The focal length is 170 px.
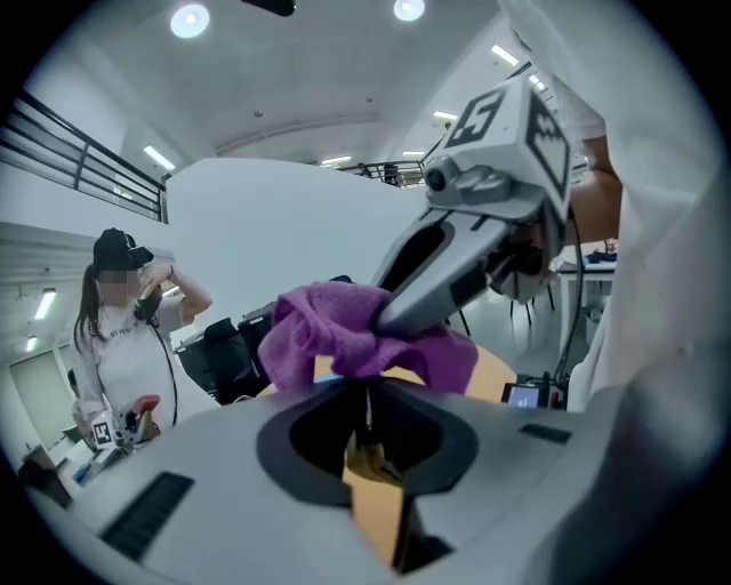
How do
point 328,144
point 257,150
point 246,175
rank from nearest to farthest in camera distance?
point 246,175 < point 257,150 < point 328,144

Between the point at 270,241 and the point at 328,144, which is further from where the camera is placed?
the point at 328,144

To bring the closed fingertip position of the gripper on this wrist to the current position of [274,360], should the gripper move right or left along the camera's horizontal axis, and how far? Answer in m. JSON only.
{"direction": "left", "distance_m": 0.069}

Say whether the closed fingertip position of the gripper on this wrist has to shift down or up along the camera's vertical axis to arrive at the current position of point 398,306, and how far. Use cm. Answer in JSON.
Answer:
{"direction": "up", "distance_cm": 4.3}

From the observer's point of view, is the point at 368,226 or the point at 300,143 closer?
the point at 368,226

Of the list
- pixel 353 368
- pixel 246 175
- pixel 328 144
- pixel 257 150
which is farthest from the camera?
pixel 328 144

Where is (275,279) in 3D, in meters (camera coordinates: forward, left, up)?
(2.112, 1.130, 0.148)

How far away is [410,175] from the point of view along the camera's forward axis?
13.953 ft

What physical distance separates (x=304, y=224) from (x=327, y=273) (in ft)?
2.435

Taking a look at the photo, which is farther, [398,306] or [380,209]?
[380,209]

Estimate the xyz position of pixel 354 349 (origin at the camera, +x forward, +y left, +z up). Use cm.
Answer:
(10.2, 0.5, -3.6)

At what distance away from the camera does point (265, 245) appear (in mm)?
2060

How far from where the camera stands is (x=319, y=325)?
0.335ft

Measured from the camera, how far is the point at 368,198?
2.412m

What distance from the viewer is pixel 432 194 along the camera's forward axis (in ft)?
0.447

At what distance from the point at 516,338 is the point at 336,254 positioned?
8.243 ft

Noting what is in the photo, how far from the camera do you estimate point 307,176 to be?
216.3cm

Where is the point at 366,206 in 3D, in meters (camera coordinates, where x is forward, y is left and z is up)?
(2.408, -0.053, 1.255)

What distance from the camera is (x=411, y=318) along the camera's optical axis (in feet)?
0.356

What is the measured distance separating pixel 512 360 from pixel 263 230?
3.397 m

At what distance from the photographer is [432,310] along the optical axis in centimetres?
10.5

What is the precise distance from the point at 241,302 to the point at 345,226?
1.743m

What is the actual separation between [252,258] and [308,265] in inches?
29.66

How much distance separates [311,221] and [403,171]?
3.610 metres

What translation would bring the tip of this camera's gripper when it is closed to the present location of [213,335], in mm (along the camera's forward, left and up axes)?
(1131, 1351, -349)

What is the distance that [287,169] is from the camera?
2079 millimetres

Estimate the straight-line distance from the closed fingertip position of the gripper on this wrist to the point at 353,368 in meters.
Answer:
0.017
